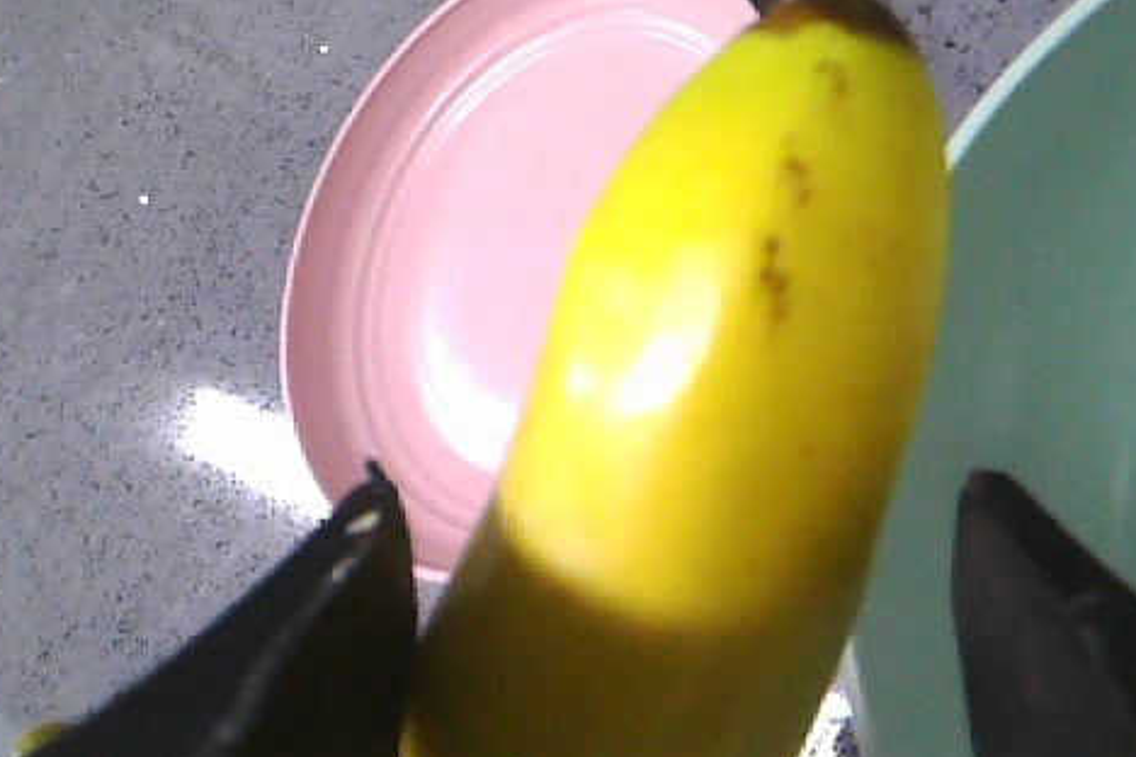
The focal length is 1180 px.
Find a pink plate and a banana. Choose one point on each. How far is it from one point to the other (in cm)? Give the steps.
Pink plate: pixel (472, 158), depth ≈ 40.8 cm
Banana: pixel (639, 629), depth ≈ 9.5 cm
Gap in the image plane ≈ 8.9 cm
Depth gap = 40.8 - 9.5 = 31.3 cm
Total distance = sqrt(gap in the image plane^2 + depth gap^2) = sqrt(8.9^2 + 31.3^2) = 32.5 cm
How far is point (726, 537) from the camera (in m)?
0.094
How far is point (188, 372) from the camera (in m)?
0.470
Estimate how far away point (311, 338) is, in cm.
39.7
